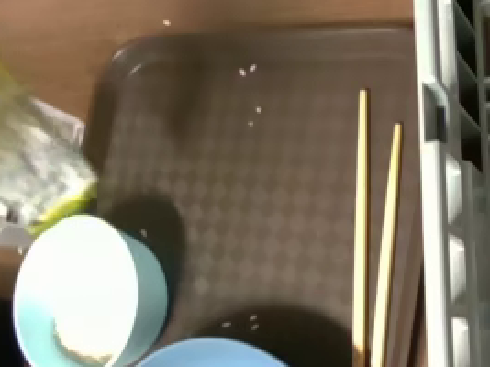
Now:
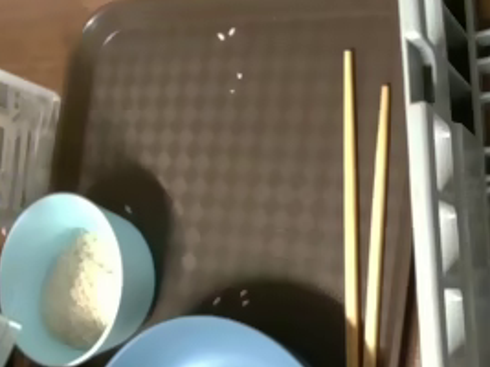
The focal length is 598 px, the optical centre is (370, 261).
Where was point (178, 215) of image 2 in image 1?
[193, 240]
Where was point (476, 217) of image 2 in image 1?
[482, 251]
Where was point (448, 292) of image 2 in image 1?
[456, 321]
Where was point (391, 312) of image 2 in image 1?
[398, 340]
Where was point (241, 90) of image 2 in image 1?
[259, 124]
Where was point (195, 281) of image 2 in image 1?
[206, 305]
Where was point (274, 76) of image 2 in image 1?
[291, 111]
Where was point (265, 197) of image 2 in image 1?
[278, 225]
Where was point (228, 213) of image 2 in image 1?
[242, 240]
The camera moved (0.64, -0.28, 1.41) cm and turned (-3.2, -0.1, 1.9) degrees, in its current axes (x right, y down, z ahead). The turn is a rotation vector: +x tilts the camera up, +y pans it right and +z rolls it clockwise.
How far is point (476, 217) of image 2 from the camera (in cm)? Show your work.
Same point in image 1: (482, 251)
Lens distortion: small
With the camera's turn undone = (482, 251) rotated by (3.2, 0.1, -1.9) degrees = (482, 214)
Shift in x = 482 - 476 = 6 px, too small to triangulate
Depth ≈ 31.0 cm
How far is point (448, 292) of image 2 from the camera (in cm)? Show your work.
Same point in image 1: (456, 321)
Lens distortion: small
With the camera's turn undone = (456, 321) rotated by (3.2, 0.1, -1.9) degrees = (458, 285)
Shift in x = 458 - 448 = 10 px
Pixels from centre = 458 - 370 = 88 px
Depth = (focal length · move right - pixels from centre · move ahead) / shift = (598 · 0.64 - 88 · 1.41) / 10 = (382.72 - 124.08) / 10 = 258.64 / 10 = 25.9 cm
